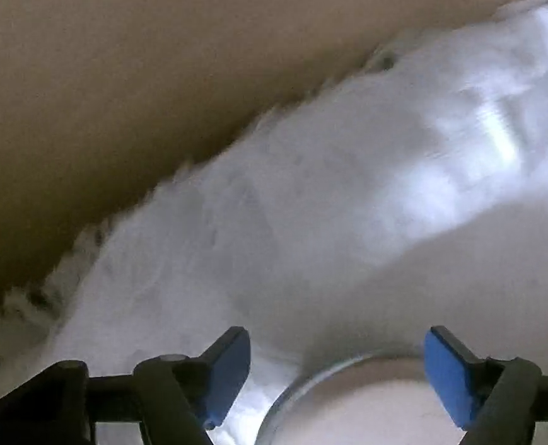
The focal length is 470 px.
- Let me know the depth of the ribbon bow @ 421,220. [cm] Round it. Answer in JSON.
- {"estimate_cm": null}
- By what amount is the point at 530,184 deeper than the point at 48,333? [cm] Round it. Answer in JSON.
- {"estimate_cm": 5}
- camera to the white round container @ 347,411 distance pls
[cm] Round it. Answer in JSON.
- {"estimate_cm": 15}
